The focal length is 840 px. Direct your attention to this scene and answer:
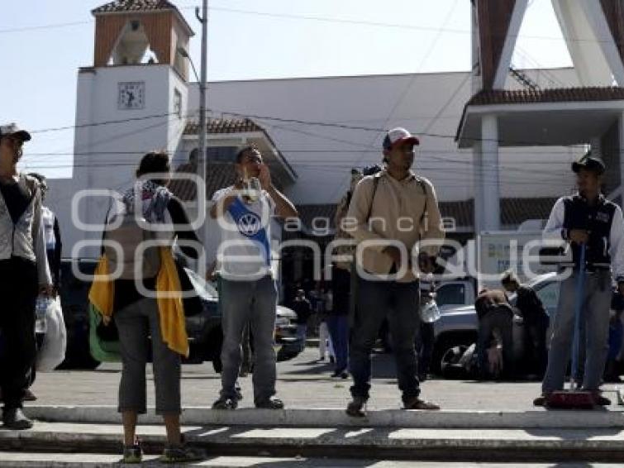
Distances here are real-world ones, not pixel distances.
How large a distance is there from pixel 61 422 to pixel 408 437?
2471 millimetres

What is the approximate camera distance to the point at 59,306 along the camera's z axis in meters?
6.59

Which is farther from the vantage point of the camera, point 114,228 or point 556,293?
point 556,293

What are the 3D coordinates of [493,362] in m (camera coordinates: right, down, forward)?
(2.51, 1.78, 11.62)

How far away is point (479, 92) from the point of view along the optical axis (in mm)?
28252

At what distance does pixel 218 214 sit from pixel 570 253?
2.59 m

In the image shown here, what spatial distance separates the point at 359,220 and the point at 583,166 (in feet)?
5.92

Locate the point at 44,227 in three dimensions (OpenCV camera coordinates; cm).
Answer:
(-202, -5, 630)

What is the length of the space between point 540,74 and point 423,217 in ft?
132

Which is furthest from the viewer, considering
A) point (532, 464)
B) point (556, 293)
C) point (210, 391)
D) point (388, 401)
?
point (556, 293)

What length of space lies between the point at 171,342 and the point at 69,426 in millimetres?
1308

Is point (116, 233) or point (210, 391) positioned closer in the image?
point (116, 233)

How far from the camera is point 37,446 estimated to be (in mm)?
5271

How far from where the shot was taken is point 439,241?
5.64 metres

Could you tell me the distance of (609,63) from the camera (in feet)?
92.4

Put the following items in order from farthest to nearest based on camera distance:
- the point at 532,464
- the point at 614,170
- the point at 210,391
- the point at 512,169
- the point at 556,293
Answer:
the point at 512,169 → the point at 614,170 → the point at 556,293 → the point at 210,391 → the point at 532,464

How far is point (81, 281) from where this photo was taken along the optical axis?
1401cm

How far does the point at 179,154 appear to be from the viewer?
34580 mm

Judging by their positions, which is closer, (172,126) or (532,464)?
(532,464)

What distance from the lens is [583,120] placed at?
96.5 ft

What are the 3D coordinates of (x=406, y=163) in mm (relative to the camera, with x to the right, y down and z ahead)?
(629, -472, 5599)

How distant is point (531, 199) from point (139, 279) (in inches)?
1350

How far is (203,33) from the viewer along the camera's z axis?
27331mm
